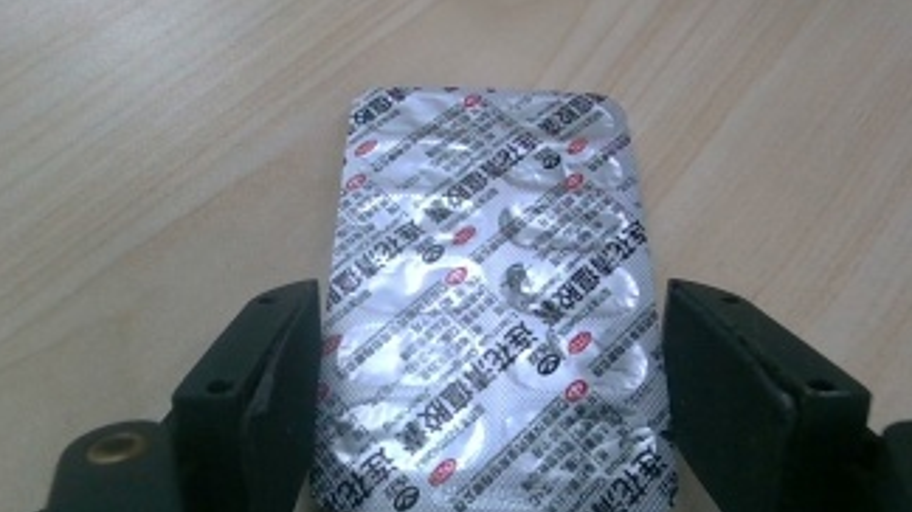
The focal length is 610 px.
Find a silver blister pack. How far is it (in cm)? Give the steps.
Position in the image: (494, 406)
Edges: (326, 299), (653, 308)
Apparent size = sqrt((653 - 326)^2 + (308 - 299)^2) = 327 px
Real size: about 5.0 cm
Distance from the camera = focal length * real size / apparent size = 610 * 5.0 / 327 = 9.3 cm
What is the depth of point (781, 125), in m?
0.14
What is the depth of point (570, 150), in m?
0.11
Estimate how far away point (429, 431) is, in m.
0.09
